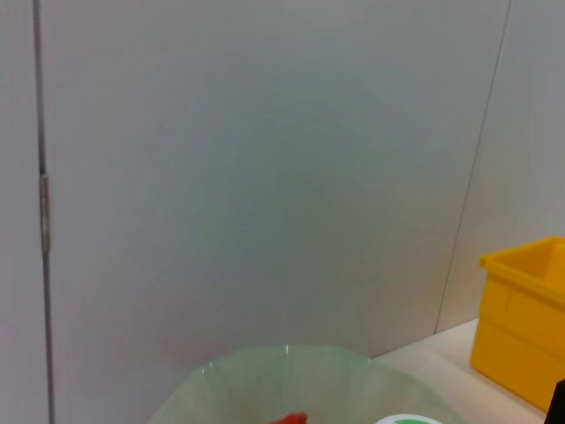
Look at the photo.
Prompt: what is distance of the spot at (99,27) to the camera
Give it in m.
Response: Maybe 0.281m.

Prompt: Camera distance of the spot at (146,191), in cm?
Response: I'd estimate 32.7cm.

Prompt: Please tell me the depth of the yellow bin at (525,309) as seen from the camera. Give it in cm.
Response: It's roughly 47.1cm from the lens.

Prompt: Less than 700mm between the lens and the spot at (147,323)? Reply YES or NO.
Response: YES

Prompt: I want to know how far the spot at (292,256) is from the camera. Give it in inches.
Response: Roughly 16.5in from the viewpoint.

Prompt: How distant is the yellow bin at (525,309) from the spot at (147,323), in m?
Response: Straight line: 0.322m.

